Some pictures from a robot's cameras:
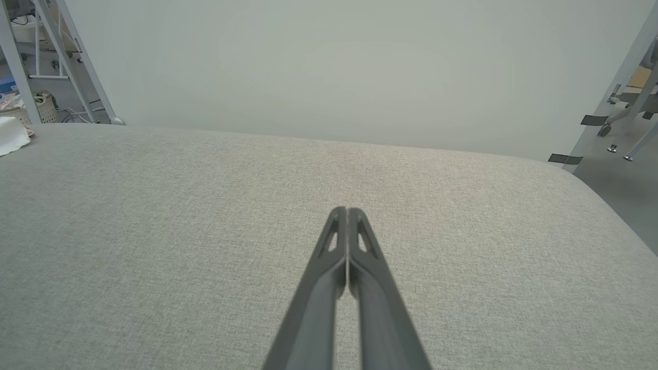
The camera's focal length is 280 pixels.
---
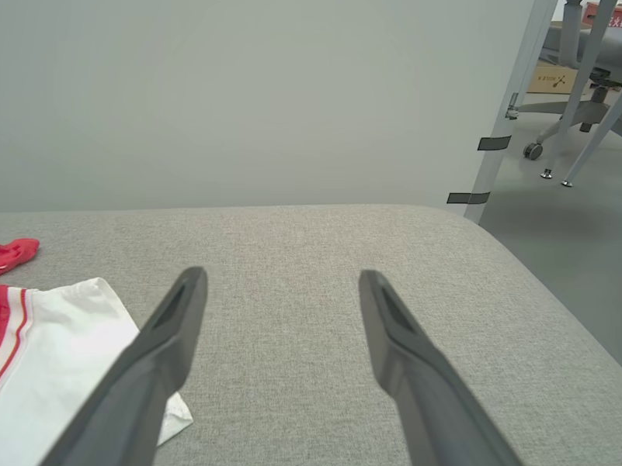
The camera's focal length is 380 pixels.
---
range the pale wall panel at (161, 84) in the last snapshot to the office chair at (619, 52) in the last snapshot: 149.8 cm.
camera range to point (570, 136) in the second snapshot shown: 182.7 cm.
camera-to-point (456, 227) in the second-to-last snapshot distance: 29.9 cm.
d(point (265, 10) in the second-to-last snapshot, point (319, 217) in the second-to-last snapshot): 46.6 cm.
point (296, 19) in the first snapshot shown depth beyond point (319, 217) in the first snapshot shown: 24.3 cm.
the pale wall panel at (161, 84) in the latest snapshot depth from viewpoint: 52.3 cm.
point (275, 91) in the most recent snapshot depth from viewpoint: 54.1 cm.
